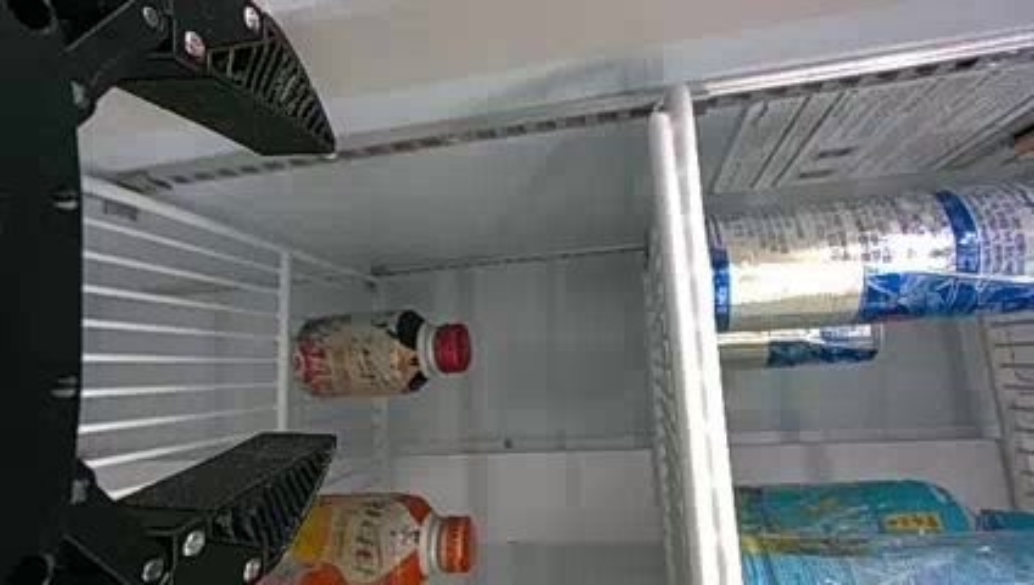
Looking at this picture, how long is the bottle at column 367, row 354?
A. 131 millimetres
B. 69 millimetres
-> A
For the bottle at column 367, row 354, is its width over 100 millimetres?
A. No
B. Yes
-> A
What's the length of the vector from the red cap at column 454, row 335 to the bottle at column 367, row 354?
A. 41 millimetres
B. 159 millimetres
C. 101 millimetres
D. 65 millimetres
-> D
